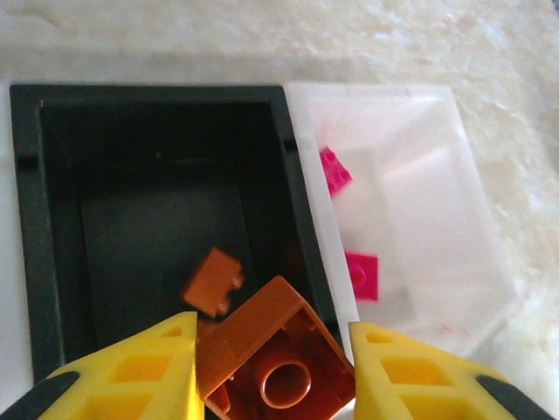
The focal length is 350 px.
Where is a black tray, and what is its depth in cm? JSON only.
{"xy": [138, 178], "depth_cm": 21.6}
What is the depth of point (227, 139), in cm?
20.6
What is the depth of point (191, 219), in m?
0.222
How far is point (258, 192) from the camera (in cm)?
20.0
